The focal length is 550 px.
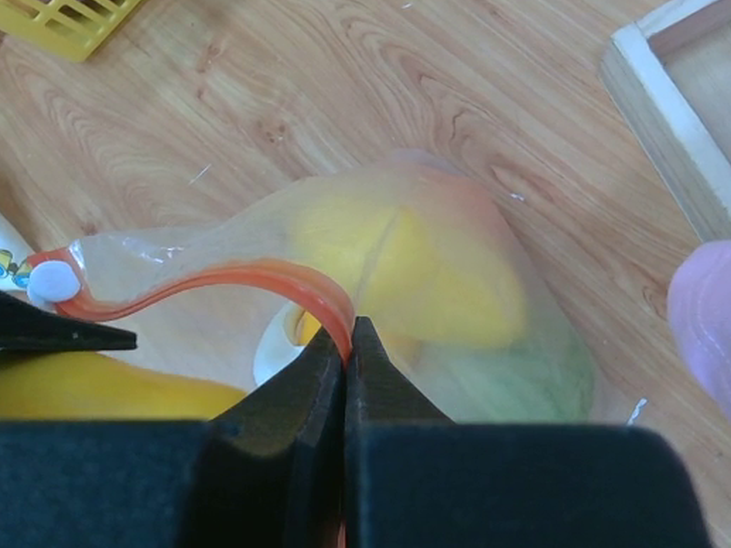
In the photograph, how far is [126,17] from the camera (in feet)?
1.480

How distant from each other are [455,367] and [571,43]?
9.29 inches

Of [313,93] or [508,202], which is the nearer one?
[508,202]

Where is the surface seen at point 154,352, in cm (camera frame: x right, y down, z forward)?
(-15.7, 5.8, 41.3)

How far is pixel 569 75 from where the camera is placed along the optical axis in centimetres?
36.3

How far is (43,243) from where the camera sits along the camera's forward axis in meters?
0.447

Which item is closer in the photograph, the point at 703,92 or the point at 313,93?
the point at 703,92

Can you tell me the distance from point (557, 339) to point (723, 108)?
0.586 ft

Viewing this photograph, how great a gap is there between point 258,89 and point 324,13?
7.6cm

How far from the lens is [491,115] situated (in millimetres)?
372

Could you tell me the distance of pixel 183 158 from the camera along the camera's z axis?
425mm

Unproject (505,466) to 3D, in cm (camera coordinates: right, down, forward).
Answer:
(0.8, 1.1, 3.2)

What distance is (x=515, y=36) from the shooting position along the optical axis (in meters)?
0.374

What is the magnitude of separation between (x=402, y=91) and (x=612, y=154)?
150 mm

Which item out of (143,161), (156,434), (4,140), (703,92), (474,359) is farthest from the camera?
(4,140)

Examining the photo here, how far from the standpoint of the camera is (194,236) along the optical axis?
0.403 metres

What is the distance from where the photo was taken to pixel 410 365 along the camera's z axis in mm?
296
